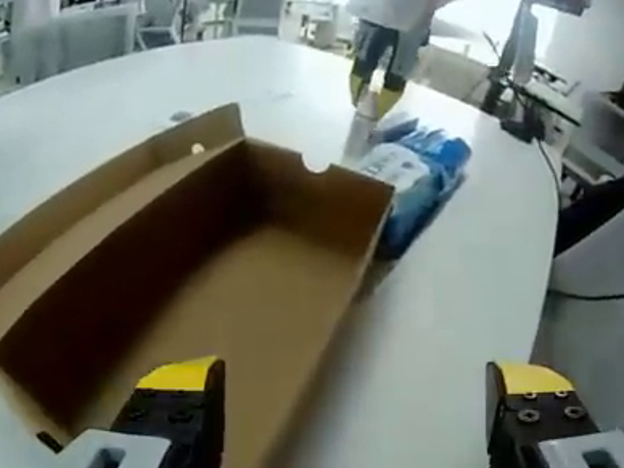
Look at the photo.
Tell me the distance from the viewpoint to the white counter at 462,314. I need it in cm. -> 29.6 cm.
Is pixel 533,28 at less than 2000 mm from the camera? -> Yes.
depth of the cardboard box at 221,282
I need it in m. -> 0.289 m.
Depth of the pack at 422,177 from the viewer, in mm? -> 348 mm.
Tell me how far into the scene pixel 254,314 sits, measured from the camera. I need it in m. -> 0.270 m.
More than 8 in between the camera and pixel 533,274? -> Yes.
